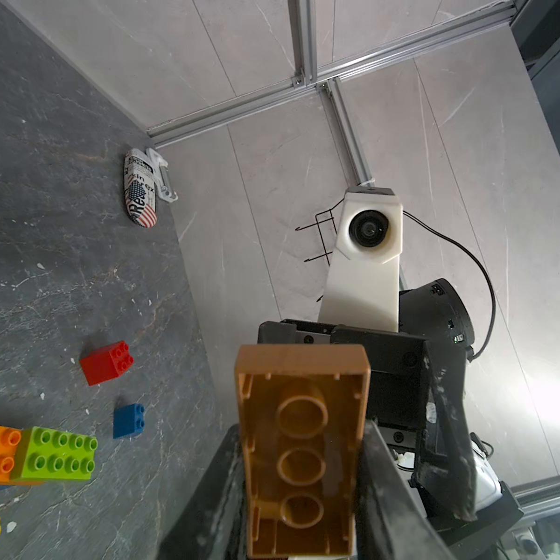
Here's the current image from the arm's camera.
Operator: depth relative to the camera, the green brick @ (x=54, y=456) vs the blue brick @ (x=129, y=423): farther or closer?
A: farther
B: closer
Robot: B
Operator: Determine whether the green brick @ (x=54, y=456) must move left or right to become horizontally centred in the image.
A: left
B: right
Robot: B
